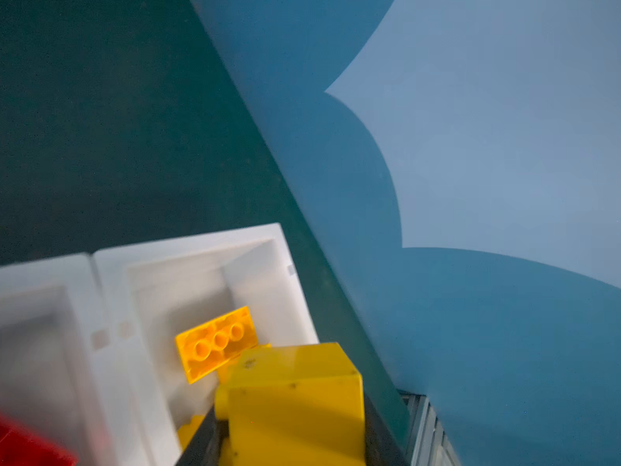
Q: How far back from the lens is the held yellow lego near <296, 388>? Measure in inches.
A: 3 in
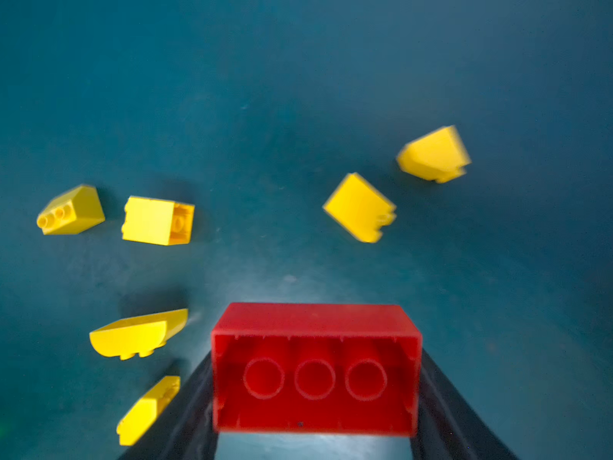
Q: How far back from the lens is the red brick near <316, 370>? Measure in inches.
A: 3 in
